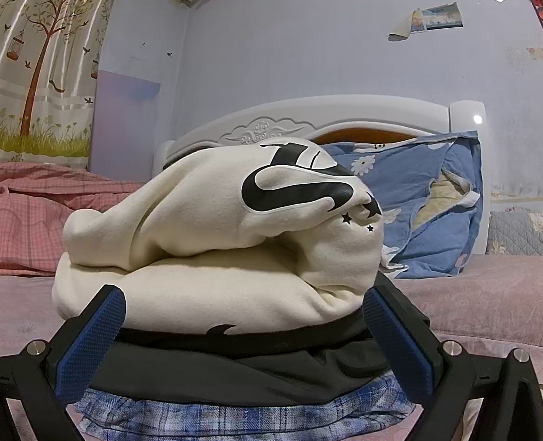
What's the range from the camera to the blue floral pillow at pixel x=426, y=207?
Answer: ~46.4 cm
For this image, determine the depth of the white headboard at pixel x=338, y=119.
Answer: ~77.1 cm
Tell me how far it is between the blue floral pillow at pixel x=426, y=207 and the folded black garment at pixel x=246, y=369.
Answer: ~43.1 cm
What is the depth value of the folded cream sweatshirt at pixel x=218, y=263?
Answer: ~19.9 cm
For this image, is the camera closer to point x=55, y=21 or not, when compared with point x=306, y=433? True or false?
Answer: False
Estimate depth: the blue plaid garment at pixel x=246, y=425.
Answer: ~15.6 cm
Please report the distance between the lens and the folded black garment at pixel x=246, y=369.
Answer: ~17.8 cm
